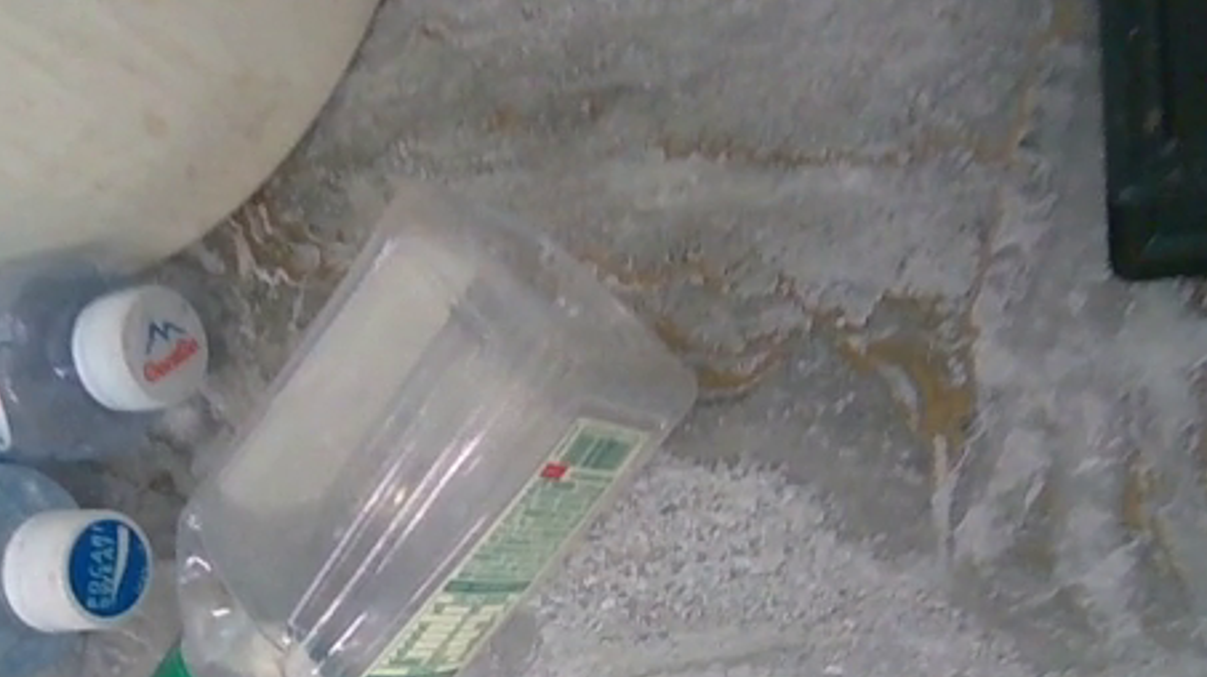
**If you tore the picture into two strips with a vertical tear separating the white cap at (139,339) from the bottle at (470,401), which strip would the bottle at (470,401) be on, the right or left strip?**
Right

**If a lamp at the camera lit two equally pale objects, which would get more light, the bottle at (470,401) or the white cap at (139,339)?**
The bottle

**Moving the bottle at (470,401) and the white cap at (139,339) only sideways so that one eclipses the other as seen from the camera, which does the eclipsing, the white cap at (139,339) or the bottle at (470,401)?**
The bottle

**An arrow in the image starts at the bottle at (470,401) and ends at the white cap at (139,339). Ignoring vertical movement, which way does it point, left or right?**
Left

